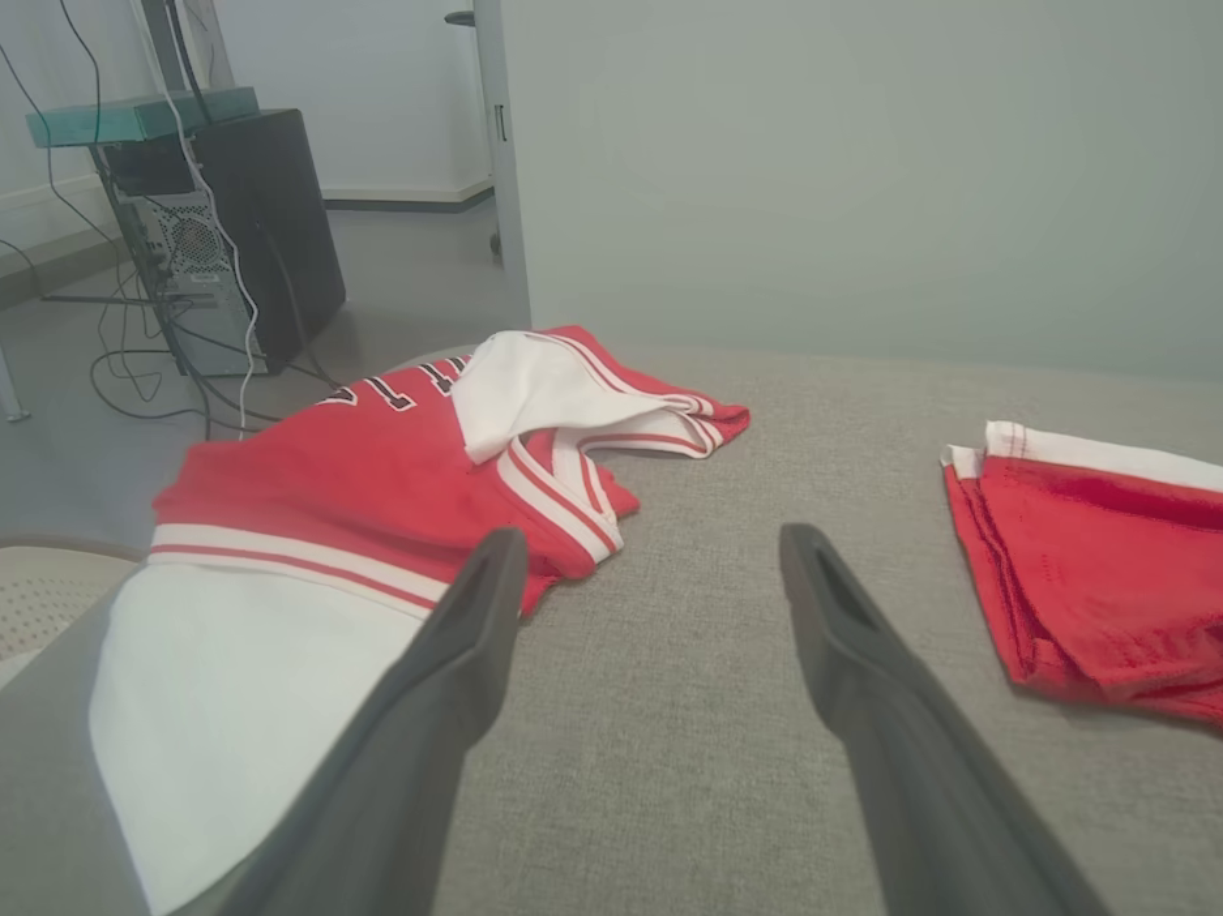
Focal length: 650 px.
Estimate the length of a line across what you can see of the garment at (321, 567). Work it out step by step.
Actual span ~ 28.3 cm
Edge pixels: (96, 753), (596, 343)
Span in pixels = sqrt((596 - 96)**2 + (753 - 343)**2) = 647 px
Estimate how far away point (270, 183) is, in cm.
122.3
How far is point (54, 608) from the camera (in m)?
0.690
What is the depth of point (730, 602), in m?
0.245
